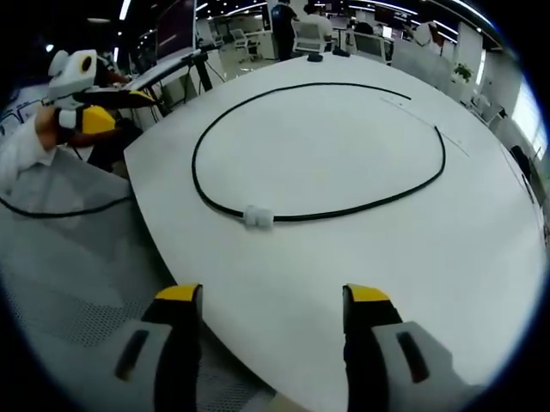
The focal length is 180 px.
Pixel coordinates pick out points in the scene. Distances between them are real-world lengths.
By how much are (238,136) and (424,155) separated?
348 mm

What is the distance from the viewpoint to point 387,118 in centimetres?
30.3

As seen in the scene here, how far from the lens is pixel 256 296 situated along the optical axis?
0.544 ft

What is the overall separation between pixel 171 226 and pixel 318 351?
0.23 meters

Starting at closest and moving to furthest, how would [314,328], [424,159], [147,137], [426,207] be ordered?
1. [314,328]
2. [426,207]
3. [424,159]
4. [147,137]

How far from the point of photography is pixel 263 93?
38.9cm

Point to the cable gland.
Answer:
(259, 217)

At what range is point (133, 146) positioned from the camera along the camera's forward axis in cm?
37.1

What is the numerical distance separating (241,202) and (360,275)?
16.5 cm

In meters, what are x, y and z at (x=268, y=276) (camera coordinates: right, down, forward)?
(-0.007, 0.071, 0.176)

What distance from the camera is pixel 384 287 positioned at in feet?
0.50

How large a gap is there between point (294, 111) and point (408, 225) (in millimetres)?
295

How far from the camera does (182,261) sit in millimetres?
192

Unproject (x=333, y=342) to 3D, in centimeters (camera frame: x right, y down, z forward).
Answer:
(5.6, 13.0, 13.1)

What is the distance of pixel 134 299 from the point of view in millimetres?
144

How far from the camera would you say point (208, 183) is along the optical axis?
0.828ft

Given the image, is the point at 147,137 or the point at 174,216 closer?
the point at 174,216

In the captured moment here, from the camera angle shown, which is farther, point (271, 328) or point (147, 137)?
point (147, 137)
